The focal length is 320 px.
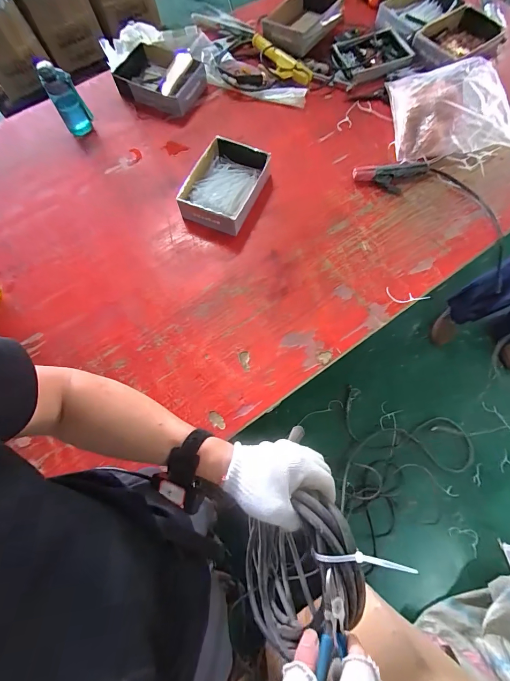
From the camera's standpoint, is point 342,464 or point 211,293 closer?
point 211,293

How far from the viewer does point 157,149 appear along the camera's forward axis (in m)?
0.973

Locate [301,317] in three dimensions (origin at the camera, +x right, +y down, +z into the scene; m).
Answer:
(0.116, -0.058, 0.800)

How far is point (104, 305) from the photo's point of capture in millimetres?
804

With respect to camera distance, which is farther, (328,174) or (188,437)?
(328,174)

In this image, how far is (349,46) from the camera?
1.079m

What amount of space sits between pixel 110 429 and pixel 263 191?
771mm

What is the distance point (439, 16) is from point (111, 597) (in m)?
1.772

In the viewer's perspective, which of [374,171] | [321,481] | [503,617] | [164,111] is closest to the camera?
[321,481]

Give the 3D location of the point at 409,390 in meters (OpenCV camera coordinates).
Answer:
(0.718, 0.231, 1.501)

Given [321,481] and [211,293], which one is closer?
[321,481]

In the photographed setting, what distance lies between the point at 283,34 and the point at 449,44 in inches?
23.23

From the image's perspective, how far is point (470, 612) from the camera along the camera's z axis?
1.184 m

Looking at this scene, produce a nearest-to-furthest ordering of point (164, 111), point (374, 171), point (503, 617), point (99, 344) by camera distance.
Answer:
point (99, 344), point (374, 171), point (164, 111), point (503, 617)

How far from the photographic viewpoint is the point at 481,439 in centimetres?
140.8

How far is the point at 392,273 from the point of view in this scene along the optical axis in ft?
2.748

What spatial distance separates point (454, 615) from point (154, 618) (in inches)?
54.70

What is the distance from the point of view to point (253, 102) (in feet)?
3.400

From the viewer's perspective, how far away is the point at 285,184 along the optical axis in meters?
0.938

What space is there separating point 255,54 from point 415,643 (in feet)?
5.745

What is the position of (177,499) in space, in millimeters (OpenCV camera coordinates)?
(-99, 204, 414)

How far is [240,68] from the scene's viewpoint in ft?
3.464

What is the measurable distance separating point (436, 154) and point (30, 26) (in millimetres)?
2172
